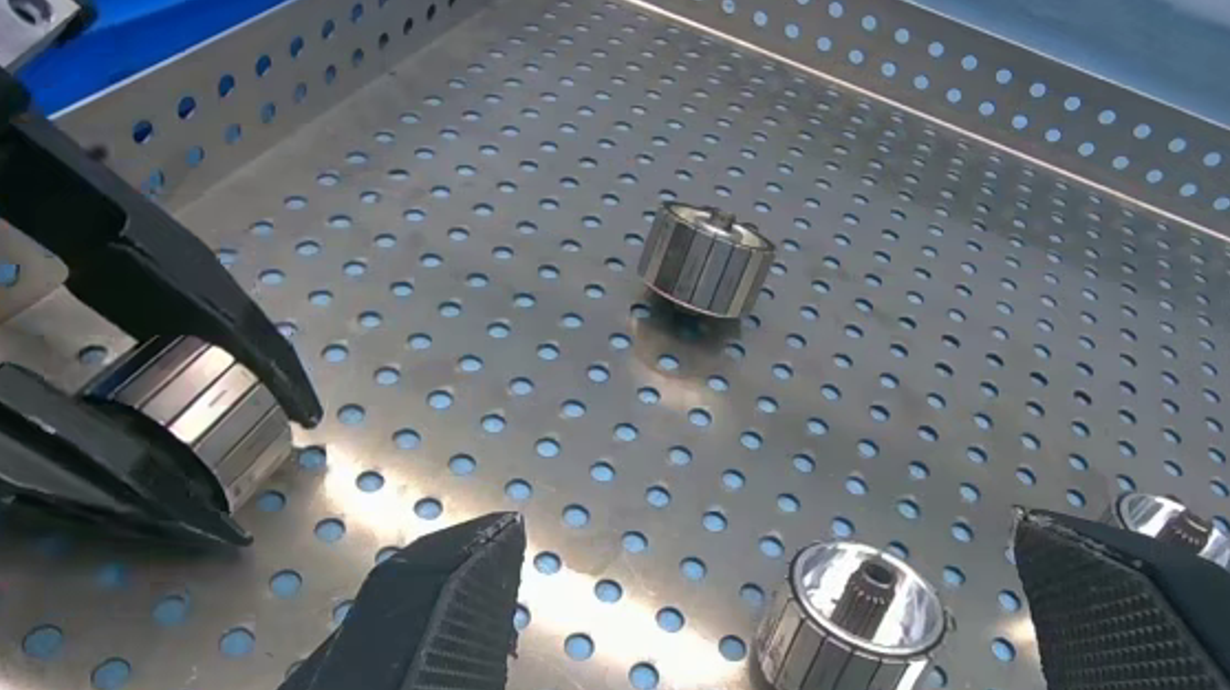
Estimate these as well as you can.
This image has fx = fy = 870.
Prompt: Does a 5 cm opening suffice to grasp the metal roller @ [706, 259] across its width? Yes or no?
Response: Yes

Prompt: Find the distance between the metal roller @ [706, 259] and the camera. [centimeters] Roughly is fine.
Response: 25 cm

